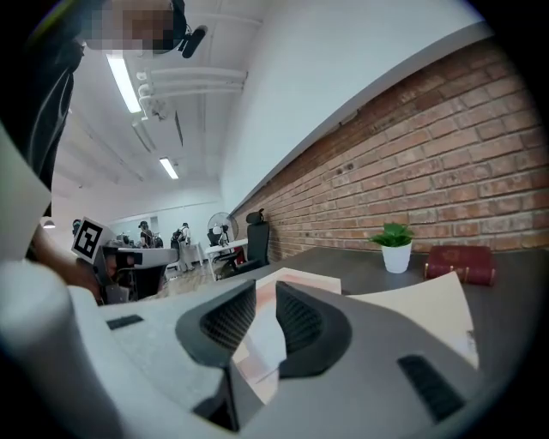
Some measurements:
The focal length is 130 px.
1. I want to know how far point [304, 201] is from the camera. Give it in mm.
Somewhere near 971mm.
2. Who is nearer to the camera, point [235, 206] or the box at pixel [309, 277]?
the box at pixel [309, 277]
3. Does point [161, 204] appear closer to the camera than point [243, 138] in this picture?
no
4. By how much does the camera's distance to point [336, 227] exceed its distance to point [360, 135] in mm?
Estimated 252mm.
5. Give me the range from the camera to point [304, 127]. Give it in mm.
Looks like 633mm.
